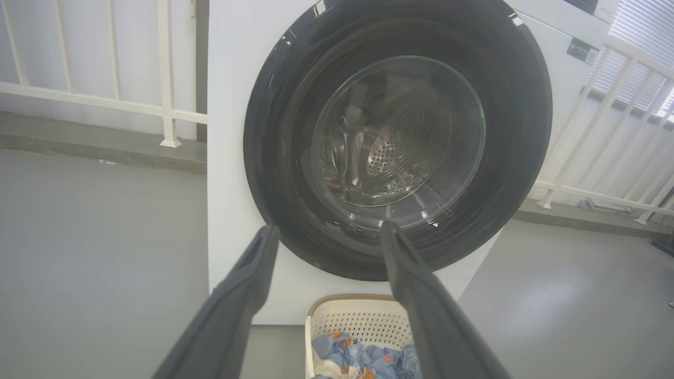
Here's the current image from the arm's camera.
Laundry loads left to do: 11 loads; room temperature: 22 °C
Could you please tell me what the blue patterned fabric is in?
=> A cream-coloured basket.
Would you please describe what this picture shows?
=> A gripper's two dark fingers point towards a white front-loading washing machine with a round black-rimmed door, with a basket of blue patterned fabric below and white railings on either side.
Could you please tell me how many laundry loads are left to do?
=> 11 loads.
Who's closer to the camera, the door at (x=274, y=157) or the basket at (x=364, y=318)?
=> the door
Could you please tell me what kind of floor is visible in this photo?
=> The floor is smooth, plain and grey.
